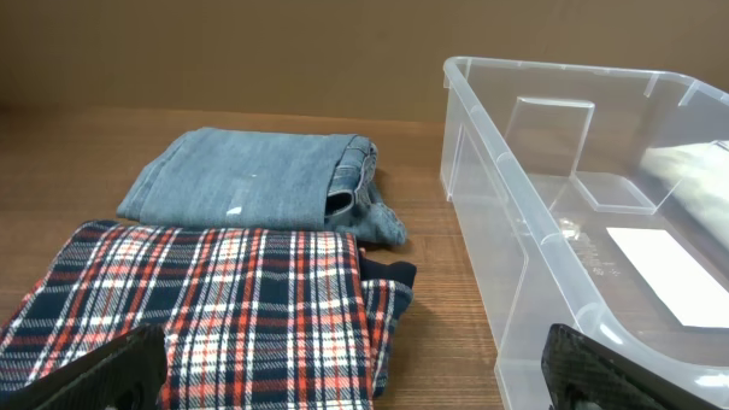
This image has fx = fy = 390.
[INFO] the surface at (335, 183) z-depth: 13.9 inches.
[INFO] depth to the surface at (423, 23): 21.1 inches.
[INFO] distance the surface at (335, 183) to the surface at (166, 404): 8.3 inches.
[INFO] the surface at (506, 53) observed depth: 22.2 inches.
[INFO] depth separation the surface at (166, 404) to the surface at (448, 263): 6.3 inches.
